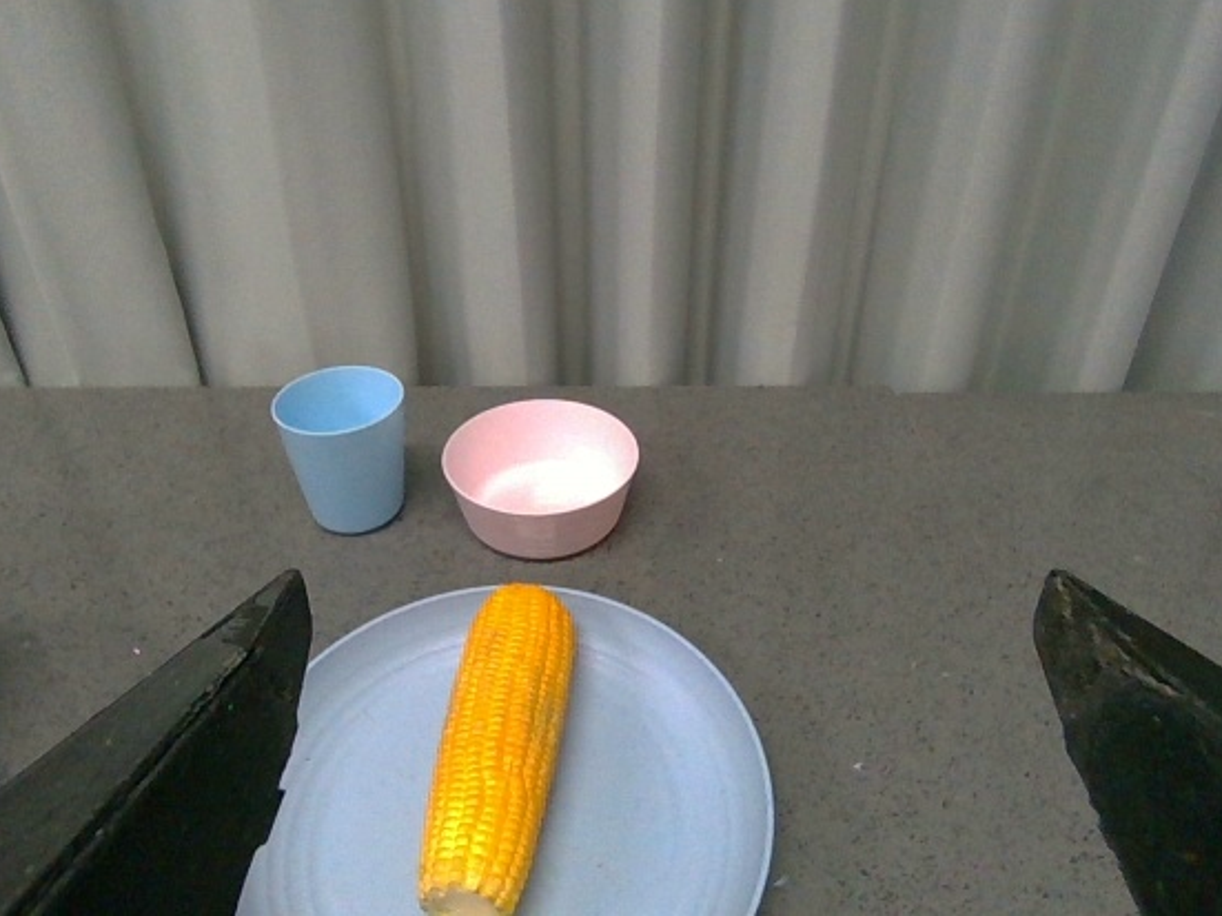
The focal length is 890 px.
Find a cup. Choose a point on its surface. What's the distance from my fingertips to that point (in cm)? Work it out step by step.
Where the fingertips would meet: at (653, 593), depth ≈ 10.0 cm
Cup: at (333, 473), depth ≈ 51.4 cm
Ahead = object depth - fingertip depth = 51.4 - 10.0 = 41.4 cm
Right of the fingertips ≈ -15.4 cm
Down from the fingertips ≈ 2.3 cm
Distance = √(ahead² + right² + down²) = √(41.4² + (-15.4)² + 2.3²) = 44.2 cm
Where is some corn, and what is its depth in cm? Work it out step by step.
Location: (497, 759)
Edge pixels: (443, 741), (553, 766)
Apparent size = √((553 - 443)² + (766 - 741)²) = 113 px
Real size ≈ 4.7 cm
Distance = focal length · real size / apparent size = 890 · 4.7 / 113 = 37.0 cm
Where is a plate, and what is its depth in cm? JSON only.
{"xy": [659, 826], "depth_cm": 36.9}
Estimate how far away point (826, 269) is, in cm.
67.6
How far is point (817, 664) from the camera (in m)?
0.45
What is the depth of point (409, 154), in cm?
65.1
